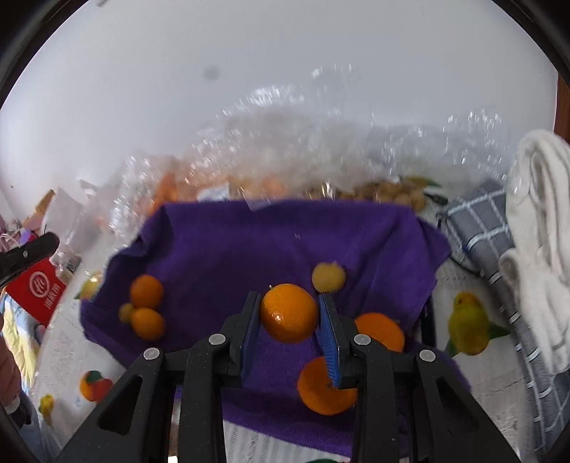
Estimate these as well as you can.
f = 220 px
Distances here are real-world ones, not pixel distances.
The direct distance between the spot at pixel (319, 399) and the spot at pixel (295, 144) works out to 257 mm.
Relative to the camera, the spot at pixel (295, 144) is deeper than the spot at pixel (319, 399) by 145 mm.
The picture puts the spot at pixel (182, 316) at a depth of 186 mm.
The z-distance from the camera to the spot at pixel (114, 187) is 289 mm.
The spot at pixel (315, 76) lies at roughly 180 mm from the camera.
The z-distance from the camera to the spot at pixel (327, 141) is 230 mm.
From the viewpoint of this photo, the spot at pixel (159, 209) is 274 mm away.
